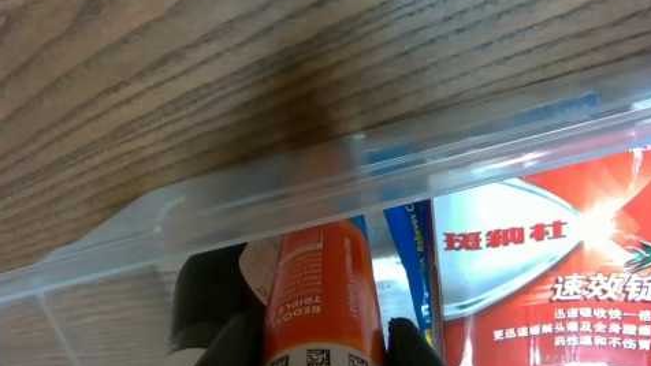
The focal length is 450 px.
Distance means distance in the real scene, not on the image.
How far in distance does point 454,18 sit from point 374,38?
0.033 m

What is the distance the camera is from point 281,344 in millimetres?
81

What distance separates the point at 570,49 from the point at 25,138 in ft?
0.808

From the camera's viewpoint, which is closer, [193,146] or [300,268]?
[300,268]

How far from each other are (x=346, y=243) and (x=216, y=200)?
0.370 feet

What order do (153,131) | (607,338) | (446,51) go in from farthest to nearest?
(153,131) → (446,51) → (607,338)

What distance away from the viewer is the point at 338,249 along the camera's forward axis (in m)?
0.104

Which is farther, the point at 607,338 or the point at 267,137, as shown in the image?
the point at 267,137

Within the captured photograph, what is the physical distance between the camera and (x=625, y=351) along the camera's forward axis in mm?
156

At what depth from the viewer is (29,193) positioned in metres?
0.218

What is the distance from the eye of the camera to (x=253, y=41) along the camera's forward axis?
18.6cm

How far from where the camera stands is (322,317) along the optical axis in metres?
0.084

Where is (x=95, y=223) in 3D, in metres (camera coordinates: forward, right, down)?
(0.221, -0.116, 0.020)

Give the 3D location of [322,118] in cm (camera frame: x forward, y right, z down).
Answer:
(19.5, -0.2, -2.9)

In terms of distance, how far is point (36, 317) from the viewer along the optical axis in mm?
244

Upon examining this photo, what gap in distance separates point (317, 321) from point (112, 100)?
0.535 feet

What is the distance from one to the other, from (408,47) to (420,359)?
14.0 cm

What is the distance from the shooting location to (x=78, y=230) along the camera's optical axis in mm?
223

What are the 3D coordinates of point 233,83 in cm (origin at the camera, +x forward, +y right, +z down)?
(19.3, -4.0, -4.3)

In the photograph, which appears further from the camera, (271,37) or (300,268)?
(271,37)

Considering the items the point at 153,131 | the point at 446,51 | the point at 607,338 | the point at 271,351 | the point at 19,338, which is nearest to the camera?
the point at 271,351

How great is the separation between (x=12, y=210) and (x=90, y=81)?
85 mm

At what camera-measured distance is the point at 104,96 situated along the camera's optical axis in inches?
7.83
